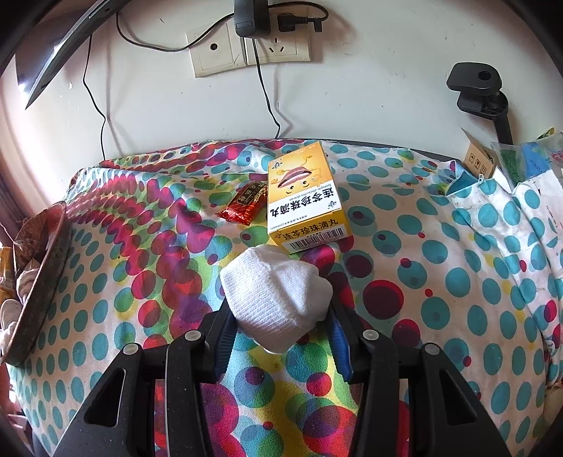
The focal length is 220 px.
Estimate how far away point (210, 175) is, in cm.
24.9
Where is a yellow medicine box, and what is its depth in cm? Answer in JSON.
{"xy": [305, 213], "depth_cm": 13.3}
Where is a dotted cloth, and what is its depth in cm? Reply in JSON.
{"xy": [462, 272], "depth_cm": 12.5}
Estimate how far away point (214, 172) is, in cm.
25.3
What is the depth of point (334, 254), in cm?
14.1
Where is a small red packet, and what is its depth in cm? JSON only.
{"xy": [249, 200], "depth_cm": 17.9}
